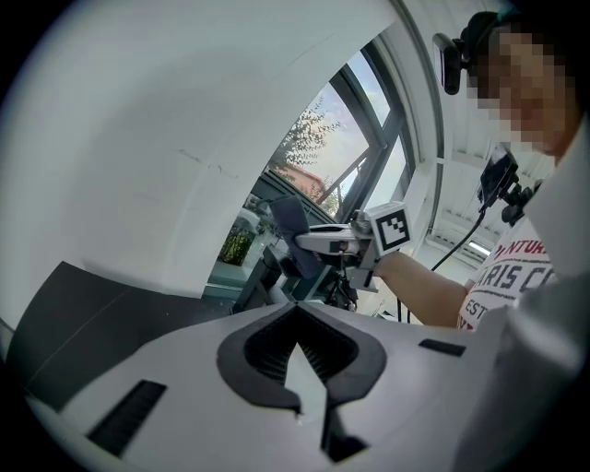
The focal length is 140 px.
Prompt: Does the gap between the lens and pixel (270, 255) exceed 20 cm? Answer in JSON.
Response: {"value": true}

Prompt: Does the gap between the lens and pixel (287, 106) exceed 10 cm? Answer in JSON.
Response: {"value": true}

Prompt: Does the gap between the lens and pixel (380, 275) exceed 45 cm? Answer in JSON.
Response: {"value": false}

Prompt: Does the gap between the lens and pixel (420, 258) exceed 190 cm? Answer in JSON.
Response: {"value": true}

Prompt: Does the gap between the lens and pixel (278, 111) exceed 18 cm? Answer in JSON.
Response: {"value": true}

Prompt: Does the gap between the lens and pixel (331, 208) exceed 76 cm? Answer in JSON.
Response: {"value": true}

